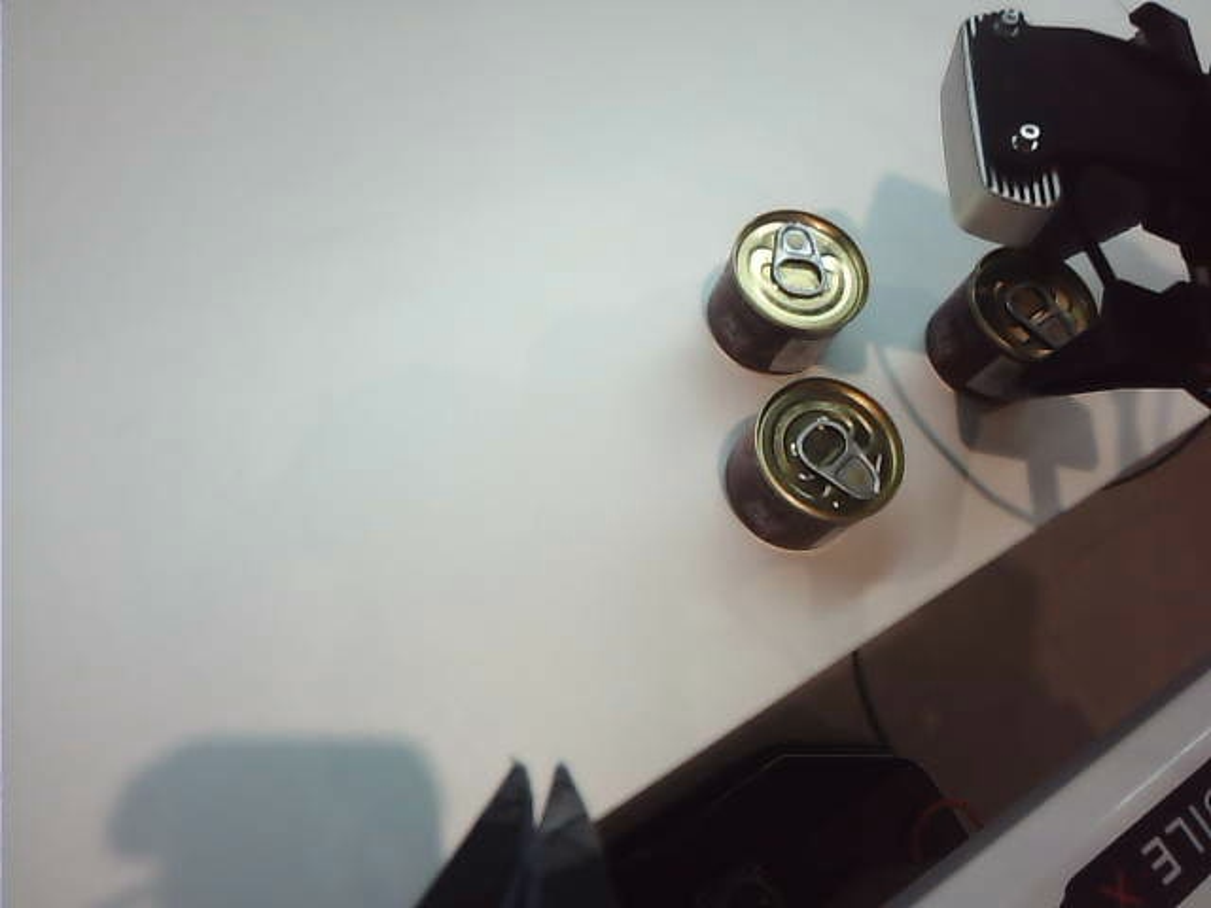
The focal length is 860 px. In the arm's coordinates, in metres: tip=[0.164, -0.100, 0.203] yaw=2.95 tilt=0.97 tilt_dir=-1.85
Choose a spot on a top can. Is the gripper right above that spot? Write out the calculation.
Top can: pixel (801, 269)
Going straight down, the gripper lands at: (503, 853)
Gap right in the image ≈ 0.094 m
Gap up in the image ≈ 0.199 m
Image right, in the arm's axes = (cos(yaw), sin(yaw)) = (cos(2.95), sin(2.95)) = (-0.982, 0.190)
Image up, in the arm's axes = (-sin(yaw), cos(yaw)) = (-0.190, -0.982)
Move = gap right × image right + gap up × image up = 0.094 × (-0.982, 0.190) + 0.199 × (-0.190, -0.982) = (-0.130, -0.178) m
Target = tip + move = (0.164, -0.100) + (-0.130, -0.178) = (0.034, -0.278) m
Distance to move = √((-0.130)² + (-0.178)²) = 0.220 m
Lined up (within 0.02 m)? 0.220 ≥ 0.02, so no
